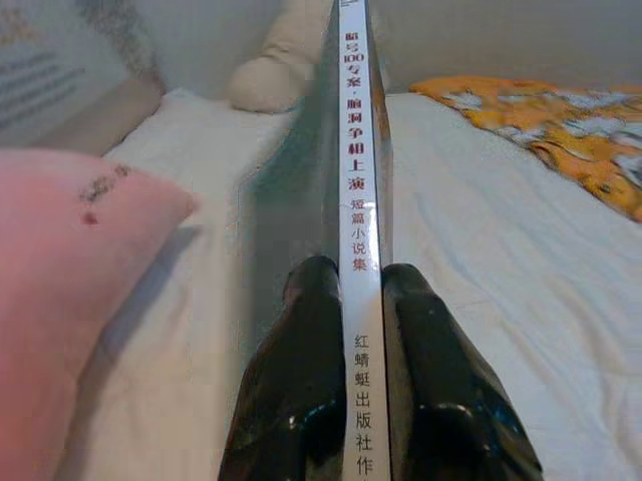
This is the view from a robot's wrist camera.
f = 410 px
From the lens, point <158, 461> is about twenty-six centimetres away.
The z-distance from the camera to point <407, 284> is nine centimetres.
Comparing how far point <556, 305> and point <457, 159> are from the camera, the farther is point <457, 159>.
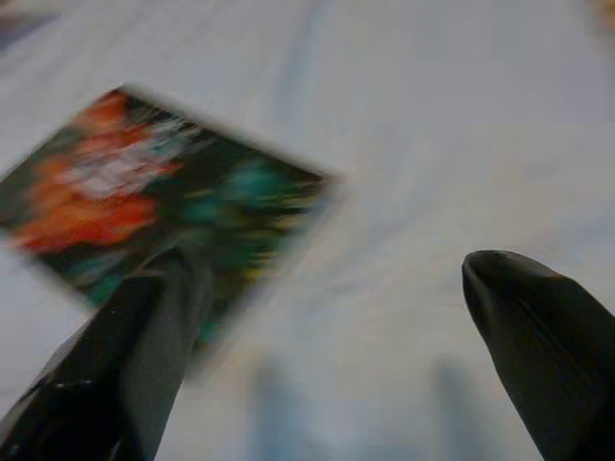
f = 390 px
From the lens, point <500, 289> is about eight centimetres away.
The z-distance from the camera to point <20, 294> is twenty-two centimetres.
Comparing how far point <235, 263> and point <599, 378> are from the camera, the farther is point <235, 263>.
